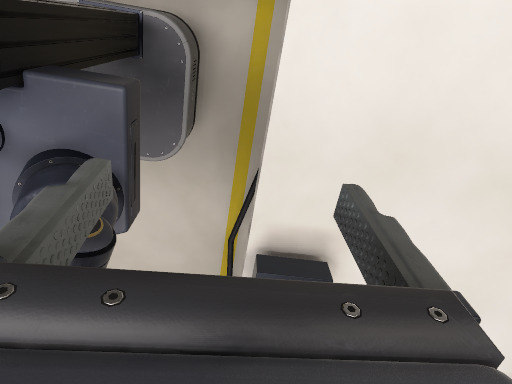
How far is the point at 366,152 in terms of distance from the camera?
529mm

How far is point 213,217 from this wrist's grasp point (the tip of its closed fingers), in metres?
1.417

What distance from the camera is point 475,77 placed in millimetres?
481

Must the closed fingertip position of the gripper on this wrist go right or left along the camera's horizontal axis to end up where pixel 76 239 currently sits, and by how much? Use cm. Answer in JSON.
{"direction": "left", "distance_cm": 5.2}

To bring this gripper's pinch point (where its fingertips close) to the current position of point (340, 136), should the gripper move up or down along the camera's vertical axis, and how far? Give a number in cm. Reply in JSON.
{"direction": "up", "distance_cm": 8.6}

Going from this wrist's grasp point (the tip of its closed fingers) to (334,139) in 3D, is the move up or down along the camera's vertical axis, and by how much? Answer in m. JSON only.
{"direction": "up", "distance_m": 0.081}

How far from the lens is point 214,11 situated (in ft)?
3.875

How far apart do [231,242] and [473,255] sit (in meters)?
1.122

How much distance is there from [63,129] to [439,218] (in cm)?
64.7

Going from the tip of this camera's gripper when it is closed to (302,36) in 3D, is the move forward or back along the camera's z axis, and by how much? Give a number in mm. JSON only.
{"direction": "forward", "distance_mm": 289}

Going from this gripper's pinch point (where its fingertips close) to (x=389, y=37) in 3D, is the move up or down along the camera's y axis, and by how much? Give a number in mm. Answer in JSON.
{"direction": "up", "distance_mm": 212}

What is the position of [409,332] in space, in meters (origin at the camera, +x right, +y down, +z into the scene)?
(0.032, 0.030, 0.070)

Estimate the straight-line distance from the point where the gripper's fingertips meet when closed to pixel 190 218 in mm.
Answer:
1436

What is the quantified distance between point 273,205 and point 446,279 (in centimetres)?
38.6

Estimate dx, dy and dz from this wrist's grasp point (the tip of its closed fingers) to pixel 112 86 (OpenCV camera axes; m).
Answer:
(-0.199, -0.155, 0.324)

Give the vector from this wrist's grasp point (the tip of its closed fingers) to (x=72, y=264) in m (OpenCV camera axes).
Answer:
(-0.192, 0.082, 0.206)

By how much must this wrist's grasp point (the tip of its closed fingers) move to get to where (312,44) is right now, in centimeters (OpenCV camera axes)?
(9.1, -20.3, 29.3)

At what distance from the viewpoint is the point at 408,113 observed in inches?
19.78

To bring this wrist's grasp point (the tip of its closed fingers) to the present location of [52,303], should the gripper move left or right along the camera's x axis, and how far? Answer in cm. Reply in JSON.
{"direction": "left", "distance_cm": 2.6}

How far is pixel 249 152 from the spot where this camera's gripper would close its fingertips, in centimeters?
126.6
